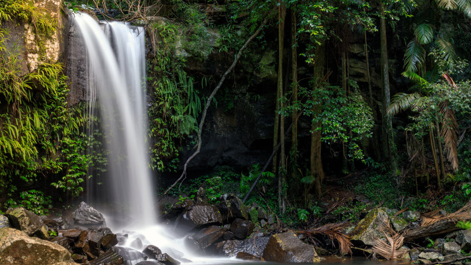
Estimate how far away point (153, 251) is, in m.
8.410
